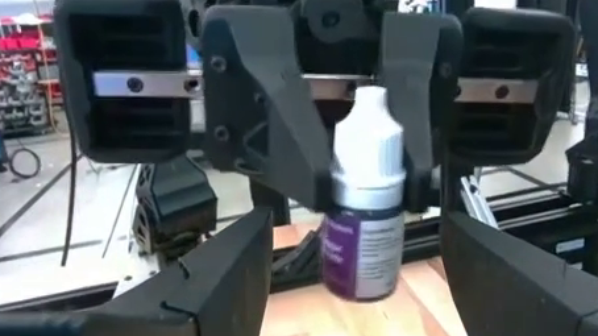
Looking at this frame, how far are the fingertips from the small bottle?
approx. 2.0 centimeters
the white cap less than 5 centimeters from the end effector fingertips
yes
